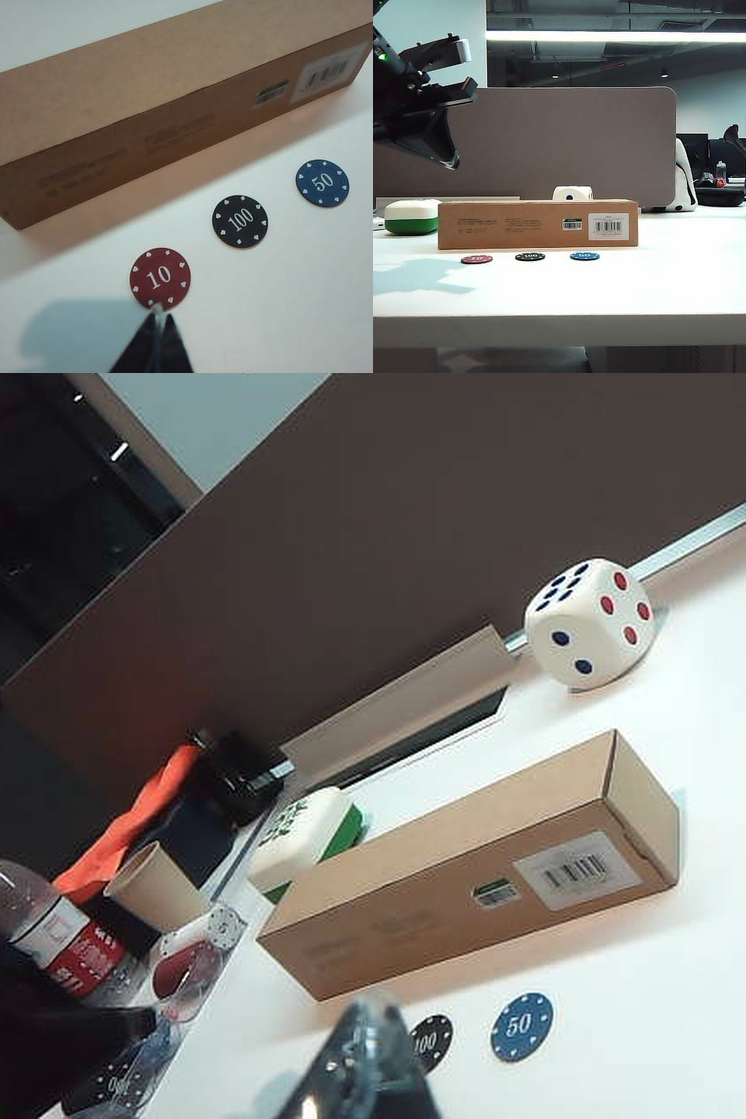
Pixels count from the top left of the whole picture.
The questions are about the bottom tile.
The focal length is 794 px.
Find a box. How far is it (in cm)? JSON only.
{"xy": [473, 864], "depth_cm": 45.4}
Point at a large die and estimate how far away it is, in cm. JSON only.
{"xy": [592, 622], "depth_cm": 63.6}
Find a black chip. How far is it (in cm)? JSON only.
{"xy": [433, 1041], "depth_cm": 45.0}
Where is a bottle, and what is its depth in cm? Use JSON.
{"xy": [42, 928], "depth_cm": 79.3}
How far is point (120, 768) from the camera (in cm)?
122.7
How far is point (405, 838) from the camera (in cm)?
52.3
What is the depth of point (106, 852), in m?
0.956
